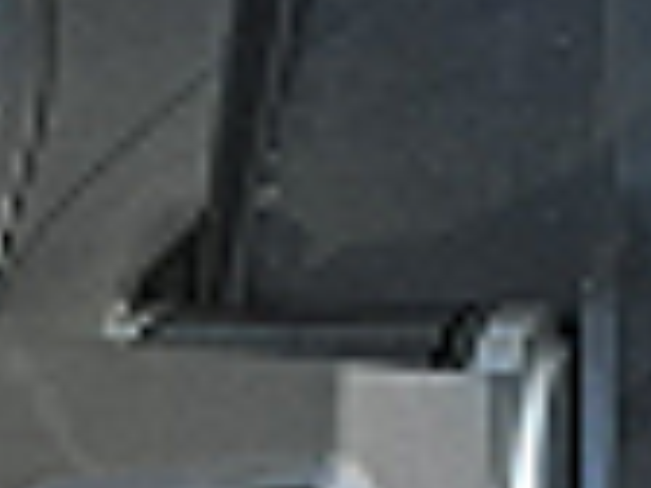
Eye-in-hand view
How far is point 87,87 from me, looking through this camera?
Approximately 54.9 centimeters.
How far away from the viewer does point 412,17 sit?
The depth is 52.0 centimeters.
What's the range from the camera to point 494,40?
Somewhere near 49.5 centimeters.
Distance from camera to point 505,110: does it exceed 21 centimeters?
Yes
